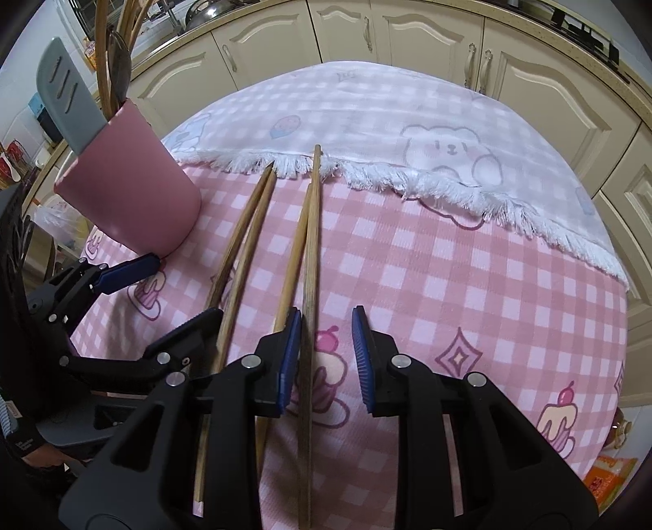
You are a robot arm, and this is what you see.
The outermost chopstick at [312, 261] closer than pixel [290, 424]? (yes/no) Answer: no
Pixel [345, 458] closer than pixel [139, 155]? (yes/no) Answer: yes
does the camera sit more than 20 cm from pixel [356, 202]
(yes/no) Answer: no
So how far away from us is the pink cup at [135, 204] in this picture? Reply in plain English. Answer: Maybe 12.7 cm.
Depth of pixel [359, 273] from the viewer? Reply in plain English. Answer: The depth is 13.8 cm.
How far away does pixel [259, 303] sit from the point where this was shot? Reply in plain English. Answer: About 14.1 cm.
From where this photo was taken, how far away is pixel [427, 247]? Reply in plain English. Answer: 13.7 cm, roughly.
